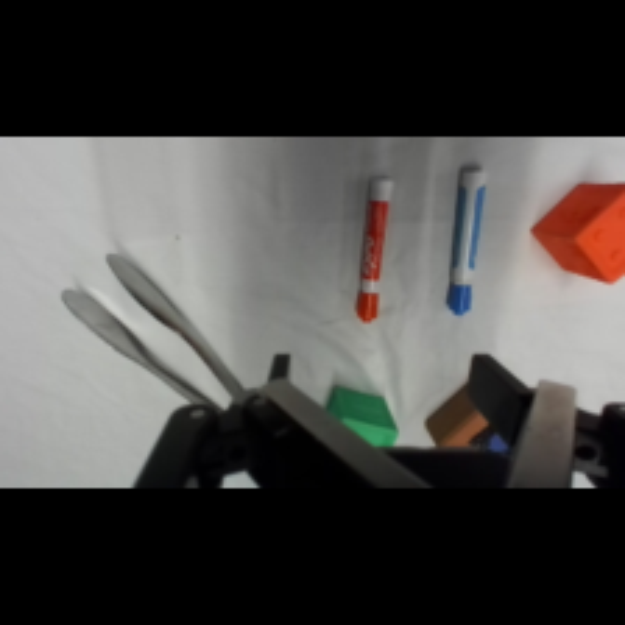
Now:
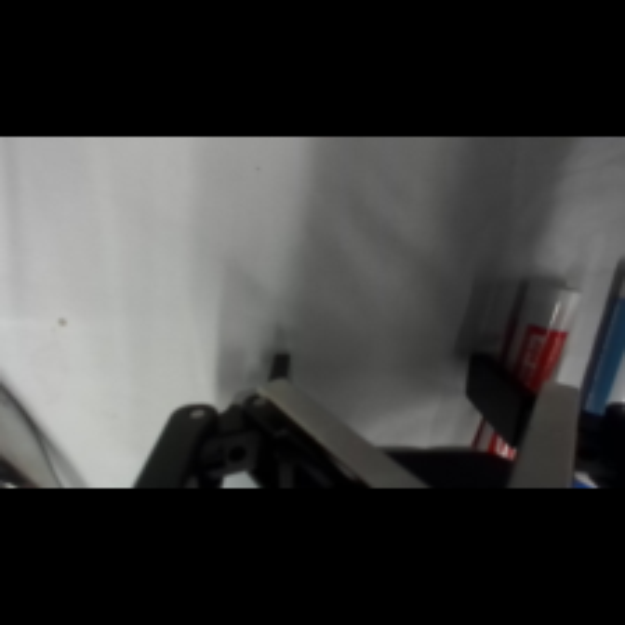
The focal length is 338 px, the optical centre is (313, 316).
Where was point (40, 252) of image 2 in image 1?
[168, 199]
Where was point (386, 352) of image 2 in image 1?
[354, 231]
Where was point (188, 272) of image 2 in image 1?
[248, 200]
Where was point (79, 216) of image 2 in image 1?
[188, 176]
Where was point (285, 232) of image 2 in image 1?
[296, 173]
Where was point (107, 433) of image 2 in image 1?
[211, 298]
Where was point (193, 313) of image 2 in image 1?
[253, 223]
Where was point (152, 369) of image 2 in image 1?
[233, 257]
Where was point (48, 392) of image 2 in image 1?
[177, 278]
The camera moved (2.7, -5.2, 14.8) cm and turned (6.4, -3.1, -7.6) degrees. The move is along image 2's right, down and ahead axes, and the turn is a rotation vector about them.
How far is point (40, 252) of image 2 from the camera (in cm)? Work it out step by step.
Match in image 1: (168, 199)
Lens distortion: small
Without the rotation = (168, 199) rotated by (-6.4, 3.1, 7.6) degrees = (207, 226)
Shift in x = 207 − 40 = 167 px
Pixels from centre = 207 − 313 = -106 px
Depth = (focal length × move right − pixels from centre × move ahead) ÷ shift = (338 × 2.7 − (-106) × 14.8) ÷ 167 = (912.6 − (-1568.8)) ÷ 167 = 2481.4 ÷ 167 = 14.9 cm
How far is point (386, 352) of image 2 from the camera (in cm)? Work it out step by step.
Match in image 1: (354, 231)
Lens distortion: small
Without the rotation = (354, 231) rotated by (-6.4, 3.1, 7.6) degrees = (380, 277)
Shift in y = 277 − 352 = -75 px
Pixels from centre = 277 − 316 = -39 px
Depth = (focal length × move down − pixels from centre × move ahead) ÷ shift = (338 × (-5.2) − (-39) × 14.8) ÷ (-75) = (-1757.6 − (-577.2)) ÷ (-75) = -1180.4 ÷ (-75) = 15.7 cm
